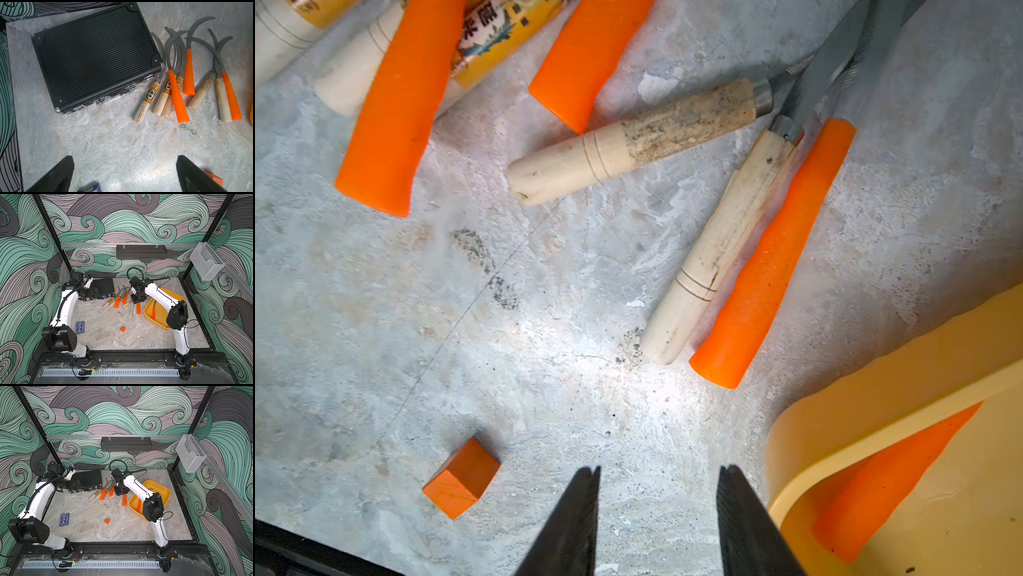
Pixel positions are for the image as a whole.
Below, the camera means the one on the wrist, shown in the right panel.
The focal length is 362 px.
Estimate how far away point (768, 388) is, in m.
0.23
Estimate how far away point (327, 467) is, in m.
0.28
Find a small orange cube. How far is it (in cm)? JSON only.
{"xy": [461, 477], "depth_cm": 23.6}
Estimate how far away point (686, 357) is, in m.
0.23
